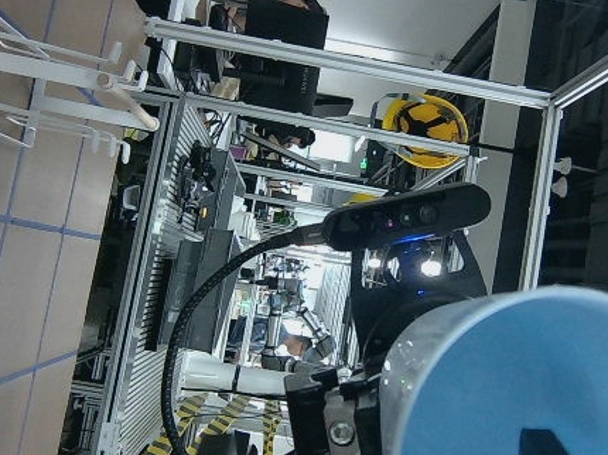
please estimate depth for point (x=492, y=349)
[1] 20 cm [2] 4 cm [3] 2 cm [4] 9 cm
1
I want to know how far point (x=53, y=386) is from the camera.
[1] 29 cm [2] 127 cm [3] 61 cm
2
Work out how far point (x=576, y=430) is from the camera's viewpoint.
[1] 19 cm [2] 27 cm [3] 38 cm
1
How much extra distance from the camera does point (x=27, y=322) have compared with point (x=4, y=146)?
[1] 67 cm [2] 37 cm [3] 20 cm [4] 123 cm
3
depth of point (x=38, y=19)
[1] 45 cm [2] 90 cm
2
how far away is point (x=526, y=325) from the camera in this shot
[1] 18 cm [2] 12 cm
1
